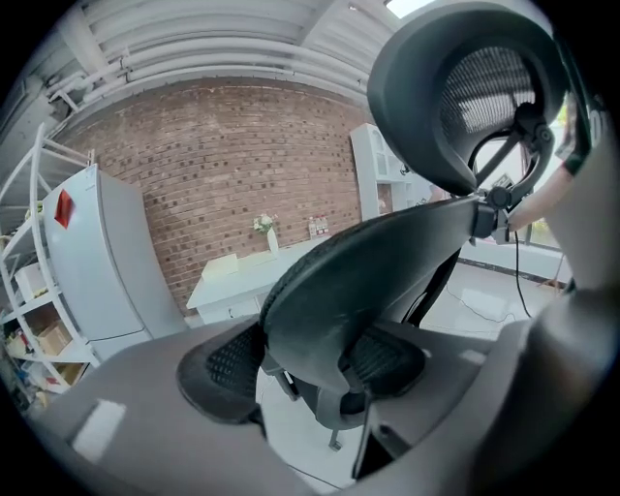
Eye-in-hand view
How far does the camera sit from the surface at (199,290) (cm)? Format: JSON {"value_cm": 73}
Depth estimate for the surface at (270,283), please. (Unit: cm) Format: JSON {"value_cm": 76}
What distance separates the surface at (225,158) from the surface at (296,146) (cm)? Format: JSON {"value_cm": 70}
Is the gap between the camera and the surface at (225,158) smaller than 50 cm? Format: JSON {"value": false}
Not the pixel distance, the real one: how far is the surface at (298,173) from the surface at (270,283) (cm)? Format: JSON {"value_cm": 111}
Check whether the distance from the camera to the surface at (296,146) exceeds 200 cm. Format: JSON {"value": false}
